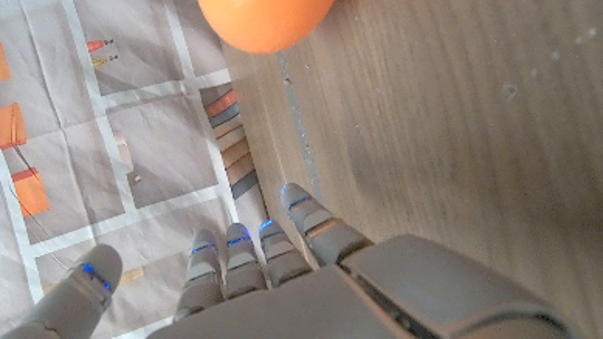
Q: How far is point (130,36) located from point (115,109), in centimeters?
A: 11.1 cm
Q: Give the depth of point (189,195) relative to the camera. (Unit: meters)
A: 0.511 m
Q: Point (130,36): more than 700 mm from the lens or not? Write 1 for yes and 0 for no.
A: 0
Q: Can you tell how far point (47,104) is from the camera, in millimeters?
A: 464 mm
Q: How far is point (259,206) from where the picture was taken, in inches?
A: 20.9 in
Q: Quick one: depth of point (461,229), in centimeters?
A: 15.5 cm
